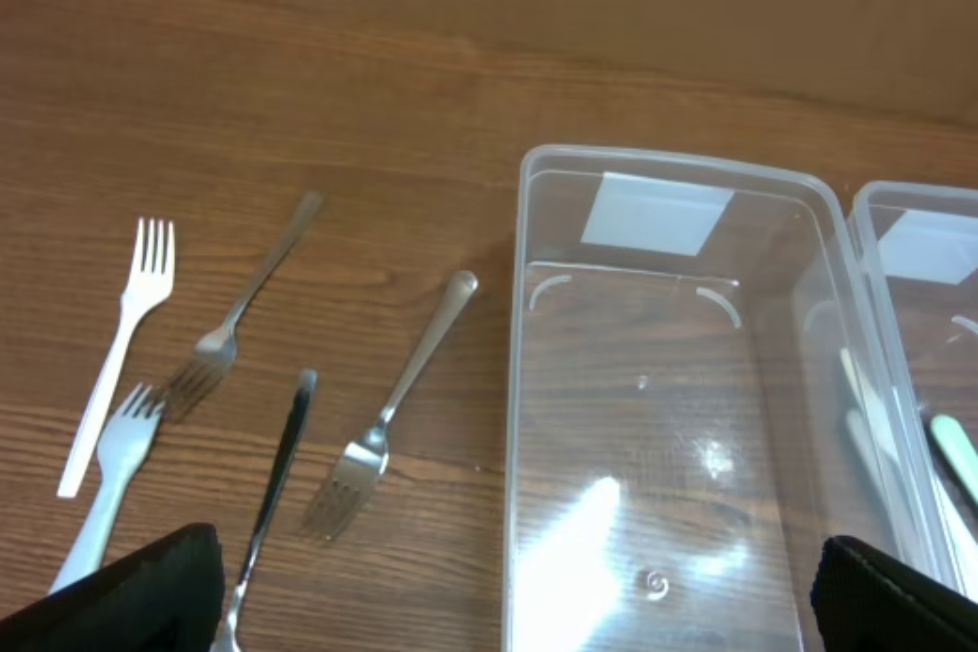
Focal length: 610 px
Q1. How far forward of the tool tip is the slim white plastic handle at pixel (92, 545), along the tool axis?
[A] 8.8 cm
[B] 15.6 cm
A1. [B] 15.6 cm

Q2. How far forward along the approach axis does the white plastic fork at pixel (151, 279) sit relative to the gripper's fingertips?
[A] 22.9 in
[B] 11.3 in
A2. [B] 11.3 in

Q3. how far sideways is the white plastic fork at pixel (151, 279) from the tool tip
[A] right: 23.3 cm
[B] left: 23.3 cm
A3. [B] left: 23.3 cm

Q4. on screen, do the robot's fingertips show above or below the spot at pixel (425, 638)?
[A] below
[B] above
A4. [B] above

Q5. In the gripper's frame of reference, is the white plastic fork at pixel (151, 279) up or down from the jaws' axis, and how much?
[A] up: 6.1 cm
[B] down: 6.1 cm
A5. [B] down: 6.1 cm

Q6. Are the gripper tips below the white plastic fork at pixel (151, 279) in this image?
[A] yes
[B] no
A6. [A] yes

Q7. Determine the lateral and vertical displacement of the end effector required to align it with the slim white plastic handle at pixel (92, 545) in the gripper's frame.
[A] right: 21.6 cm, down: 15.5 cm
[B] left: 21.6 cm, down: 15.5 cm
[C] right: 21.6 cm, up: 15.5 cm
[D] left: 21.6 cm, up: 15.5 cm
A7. [B] left: 21.6 cm, down: 15.5 cm

